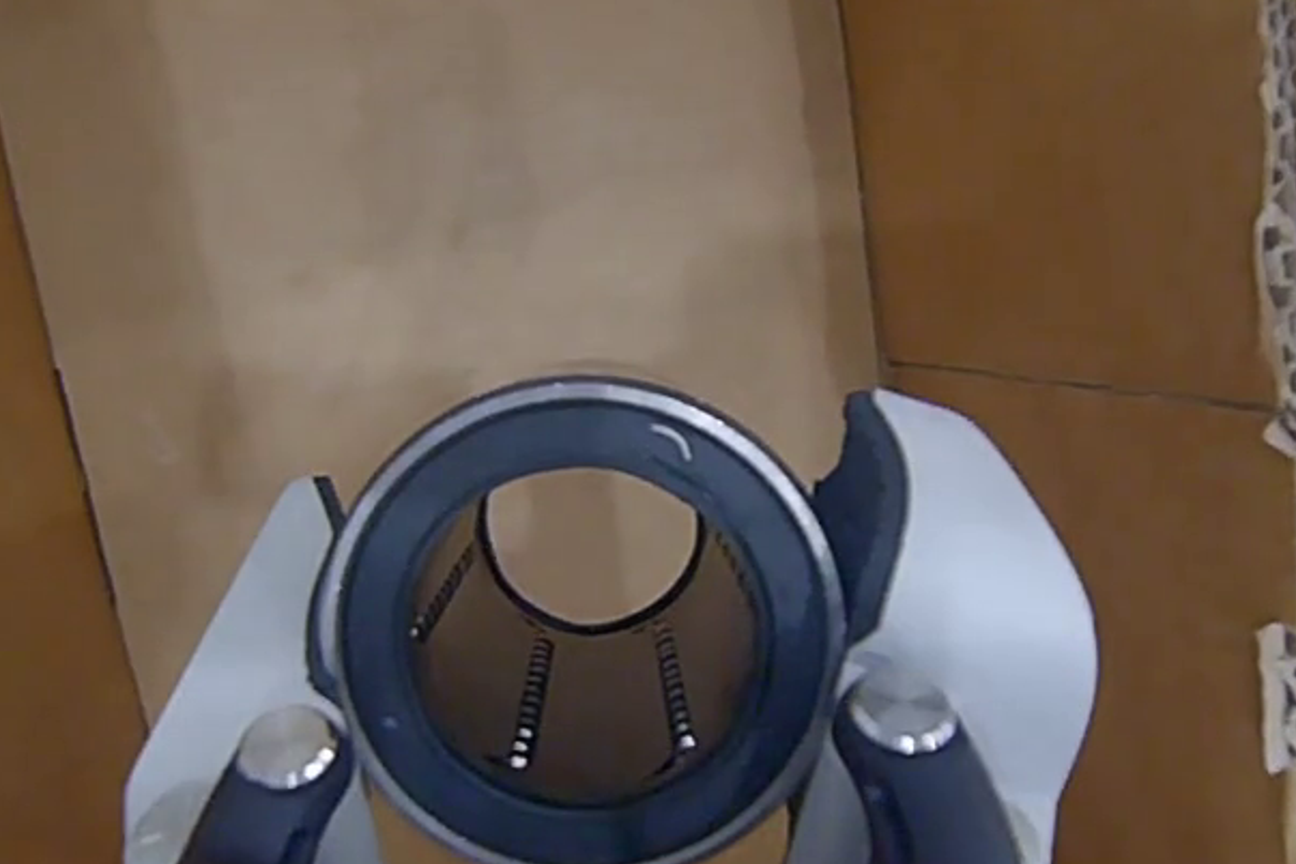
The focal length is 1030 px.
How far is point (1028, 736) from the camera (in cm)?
8.6
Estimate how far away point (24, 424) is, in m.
0.244
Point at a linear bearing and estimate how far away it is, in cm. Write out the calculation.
Pixel: (370, 639)
Edges: (401, 447), (769, 815)
Size in the image = √((769 - 401)² + (815 - 447)²) = 520 px
True size ≈ 4.9 cm
Depth = focal length · true size / size in the image = 1030 · 4.9 / 520 = 9.7 cm
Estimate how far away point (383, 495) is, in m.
0.095
